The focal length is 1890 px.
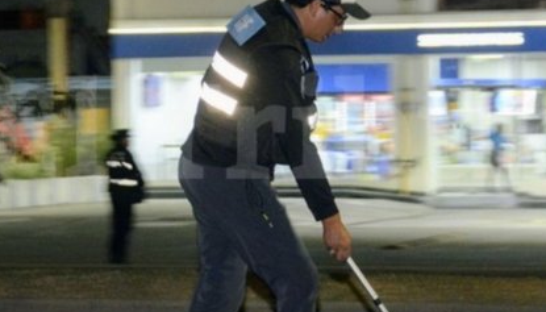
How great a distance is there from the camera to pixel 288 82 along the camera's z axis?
26.0 feet

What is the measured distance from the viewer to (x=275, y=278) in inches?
316

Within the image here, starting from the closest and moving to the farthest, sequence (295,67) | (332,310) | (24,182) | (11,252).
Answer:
(295,67), (332,310), (11,252), (24,182)

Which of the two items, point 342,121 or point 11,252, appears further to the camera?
point 342,121

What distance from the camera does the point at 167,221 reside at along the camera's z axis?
95.5 ft

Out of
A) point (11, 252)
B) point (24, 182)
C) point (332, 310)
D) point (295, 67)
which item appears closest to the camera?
point (295, 67)

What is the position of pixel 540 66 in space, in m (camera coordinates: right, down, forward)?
(4.63, -1.55, 32.89)

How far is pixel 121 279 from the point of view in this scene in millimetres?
14422

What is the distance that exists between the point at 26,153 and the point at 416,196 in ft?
57.7

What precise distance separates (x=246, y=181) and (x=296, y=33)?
0.67m

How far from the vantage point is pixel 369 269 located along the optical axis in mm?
15564

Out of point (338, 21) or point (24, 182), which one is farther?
point (24, 182)

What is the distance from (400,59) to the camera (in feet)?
111

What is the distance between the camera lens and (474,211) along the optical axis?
3193cm

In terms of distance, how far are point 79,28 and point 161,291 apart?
2846 cm

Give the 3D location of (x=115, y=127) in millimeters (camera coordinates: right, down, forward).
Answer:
(-3012, -553, 35972)

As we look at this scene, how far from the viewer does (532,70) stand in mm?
32977

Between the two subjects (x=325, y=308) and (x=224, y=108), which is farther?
(x=325, y=308)

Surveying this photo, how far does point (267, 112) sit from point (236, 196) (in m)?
0.38

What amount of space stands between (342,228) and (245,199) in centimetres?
43

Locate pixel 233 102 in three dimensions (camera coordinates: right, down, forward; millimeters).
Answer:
(-167, -228, 7991)

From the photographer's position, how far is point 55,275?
48.9 feet

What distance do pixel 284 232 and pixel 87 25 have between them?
34053mm
